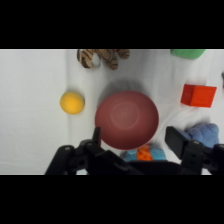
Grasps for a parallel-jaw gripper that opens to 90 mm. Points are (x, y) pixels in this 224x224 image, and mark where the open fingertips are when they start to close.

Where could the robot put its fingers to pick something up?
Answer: [[64, 88], [81, 115]]

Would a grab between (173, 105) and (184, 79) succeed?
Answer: No

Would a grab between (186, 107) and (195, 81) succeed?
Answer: Yes

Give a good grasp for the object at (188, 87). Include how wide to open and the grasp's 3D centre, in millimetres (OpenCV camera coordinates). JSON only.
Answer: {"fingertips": [[191, 110], [199, 79]], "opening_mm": 89, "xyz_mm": [239, -52, 348]}

